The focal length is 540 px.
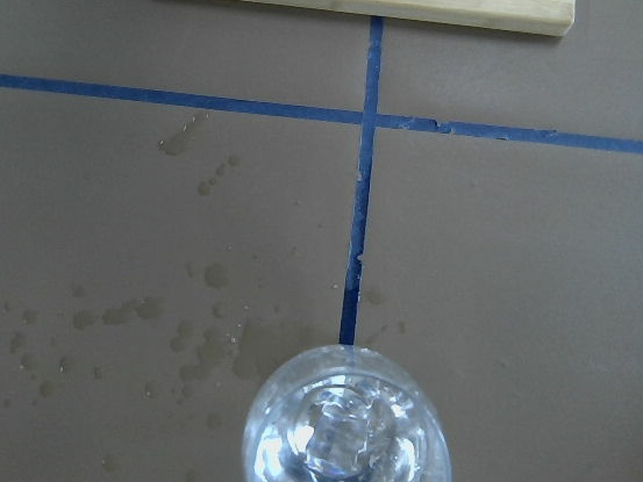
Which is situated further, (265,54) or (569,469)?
(265,54)

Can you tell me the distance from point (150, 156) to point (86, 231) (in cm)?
7.0

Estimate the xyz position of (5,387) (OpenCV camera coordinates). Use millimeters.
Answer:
(-213, 99, 356)

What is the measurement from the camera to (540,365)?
36.6 cm

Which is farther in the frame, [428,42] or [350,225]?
[428,42]

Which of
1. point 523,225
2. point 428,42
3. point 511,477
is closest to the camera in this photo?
point 511,477

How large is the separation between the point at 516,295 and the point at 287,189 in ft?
0.578

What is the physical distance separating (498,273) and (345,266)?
0.106 meters

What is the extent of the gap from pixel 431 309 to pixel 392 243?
53 millimetres

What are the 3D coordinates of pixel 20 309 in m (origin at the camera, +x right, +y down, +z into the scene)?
(-0.208, 0.047, 0.366)

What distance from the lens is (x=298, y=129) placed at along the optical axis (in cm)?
39.4

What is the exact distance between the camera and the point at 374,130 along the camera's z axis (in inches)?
15.57

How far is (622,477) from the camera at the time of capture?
0.354 metres

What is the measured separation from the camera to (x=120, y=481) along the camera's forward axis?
346 mm

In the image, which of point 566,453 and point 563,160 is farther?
point 563,160

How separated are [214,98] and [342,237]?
0.464 feet

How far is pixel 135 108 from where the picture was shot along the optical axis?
15.56 inches

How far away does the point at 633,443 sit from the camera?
35.8 cm

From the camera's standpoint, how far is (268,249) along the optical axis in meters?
0.377

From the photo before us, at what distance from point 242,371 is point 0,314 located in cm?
17.2

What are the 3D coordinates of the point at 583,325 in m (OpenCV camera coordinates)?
(0.179, 0.058, 0.372)

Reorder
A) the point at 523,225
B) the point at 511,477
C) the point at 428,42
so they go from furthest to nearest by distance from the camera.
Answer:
the point at 428,42 → the point at 523,225 → the point at 511,477

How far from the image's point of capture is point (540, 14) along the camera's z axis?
0.396 metres
